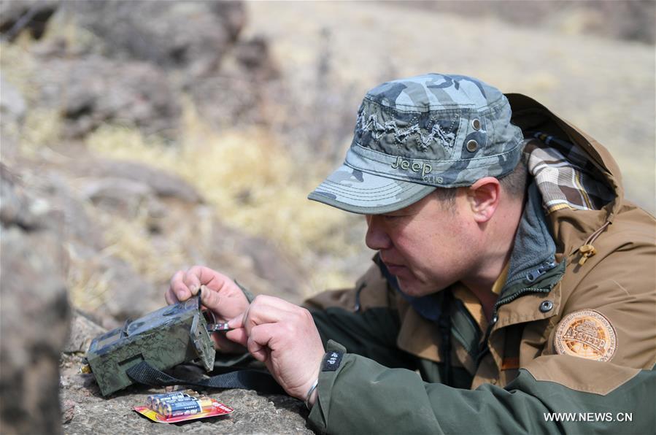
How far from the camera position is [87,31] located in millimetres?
8828

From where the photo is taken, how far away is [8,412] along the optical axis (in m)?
1.20

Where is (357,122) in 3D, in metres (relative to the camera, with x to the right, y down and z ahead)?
(0.11, -0.36, 2.69)

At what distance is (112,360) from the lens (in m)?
2.23

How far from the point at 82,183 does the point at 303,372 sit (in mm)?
4195

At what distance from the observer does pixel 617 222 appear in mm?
2441

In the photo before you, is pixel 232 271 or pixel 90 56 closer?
pixel 232 271

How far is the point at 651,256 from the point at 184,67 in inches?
341

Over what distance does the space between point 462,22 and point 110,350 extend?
85.8ft

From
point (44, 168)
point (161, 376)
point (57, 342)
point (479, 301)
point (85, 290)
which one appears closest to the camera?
point (57, 342)

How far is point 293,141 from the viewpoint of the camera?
9.89 m

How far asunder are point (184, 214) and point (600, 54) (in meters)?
16.8

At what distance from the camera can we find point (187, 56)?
10047 mm

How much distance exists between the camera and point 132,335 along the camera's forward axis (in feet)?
7.36

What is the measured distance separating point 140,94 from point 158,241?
298 cm

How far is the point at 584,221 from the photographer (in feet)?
7.82

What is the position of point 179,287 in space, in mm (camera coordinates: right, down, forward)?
(-516, 243, 2475)

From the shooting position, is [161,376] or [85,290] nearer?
[161,376]

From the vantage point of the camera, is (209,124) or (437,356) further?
(209,124)

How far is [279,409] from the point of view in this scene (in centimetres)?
221

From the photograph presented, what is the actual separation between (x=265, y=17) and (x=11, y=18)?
1414cm

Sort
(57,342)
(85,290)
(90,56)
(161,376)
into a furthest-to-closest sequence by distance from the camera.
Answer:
(90,56)
(85,290)
(161,376)
(57,342)

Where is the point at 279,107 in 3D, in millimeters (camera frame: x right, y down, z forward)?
(-724, -1651, 10672)
